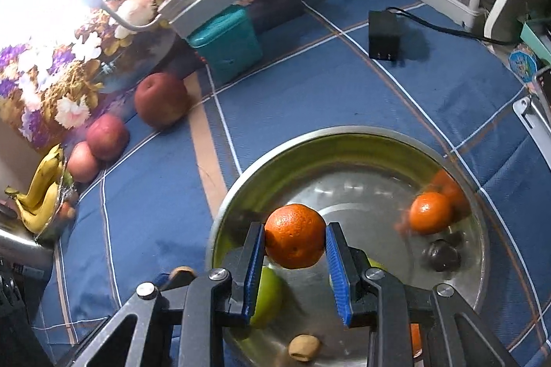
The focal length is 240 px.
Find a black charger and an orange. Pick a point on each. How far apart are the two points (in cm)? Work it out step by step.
Black charger: pixel (383, 29), depth ≈ 23.7 cm
Orange: pixel (294, 228), depth ≈ 11.8 cm
Offset across the image ≈ 22.4 cm
Depth offset = 23.7 - 11.8 = 11.9 cm
Total distance = √(offset across the image² + depth offset²) = √(22.4² + 11.9²) = 25.4 cm
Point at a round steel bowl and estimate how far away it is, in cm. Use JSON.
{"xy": [362, 177], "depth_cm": 21.4}
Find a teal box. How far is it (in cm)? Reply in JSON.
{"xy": [227, 43], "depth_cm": 26.3}
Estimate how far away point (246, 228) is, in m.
0.21
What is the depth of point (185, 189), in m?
0.26
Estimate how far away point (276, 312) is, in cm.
16.8
